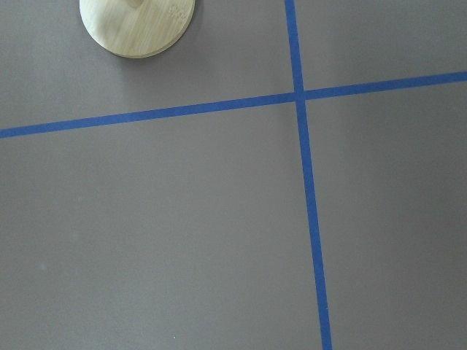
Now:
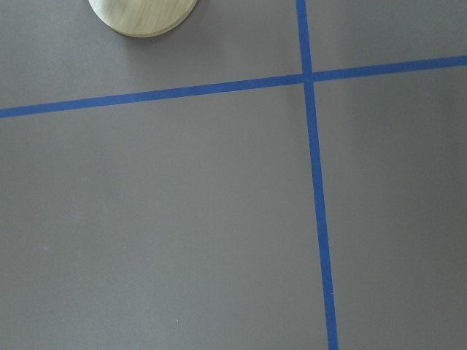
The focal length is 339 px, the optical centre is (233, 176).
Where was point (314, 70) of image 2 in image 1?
[305, 88]
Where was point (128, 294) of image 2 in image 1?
[125, 311]
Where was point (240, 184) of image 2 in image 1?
[234, 201]
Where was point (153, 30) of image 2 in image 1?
[147, 51]
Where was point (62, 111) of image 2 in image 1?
[58, 131]
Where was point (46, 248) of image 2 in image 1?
[43, 267]
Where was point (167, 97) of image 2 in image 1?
[161, 116]
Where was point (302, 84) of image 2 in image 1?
[294, 103]
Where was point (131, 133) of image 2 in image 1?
[127, 152]
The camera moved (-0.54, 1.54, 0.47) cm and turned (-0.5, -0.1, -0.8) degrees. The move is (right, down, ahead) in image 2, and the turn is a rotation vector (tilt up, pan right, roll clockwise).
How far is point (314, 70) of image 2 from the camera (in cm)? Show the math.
Match in image 1: (305, 88)
Lens distortion: small
With the camera's turn undone = (305, 88) rotated by (0.5, 0.1, 0.8) degrees = (307, 86)
Disparity in y = 86 - 70 = 16 px
Pixels from centre = 86 - 176 = -90 px
Depth = (focal length * move down - pixels from centre * move ahead) / disparity = (339 * 1.54 - (-90) * 0.47) / 16 = (522.06 - (-42.3)) / 16 = 564.36 / 16 = 35.3 cm
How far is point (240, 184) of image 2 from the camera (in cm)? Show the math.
Match in image 1: (234, 201)
Lens distortion: small
With the camera's turn undone = (234, 201) rotated by (0.5, 0.1, 0.8) degrees = (234, 198)
Disparity in y = 198 - 184 = 14 px
Pixels from centre = 198 - 176 = 22 px
Depth = (focal length * move down - pixels from centre * move ahead) / disparity = (339 * 1.54 - 22 * 0.47) / 14 = (522.06 - 10.34) / 14 = 511.72 / 14 = 36.6 cm
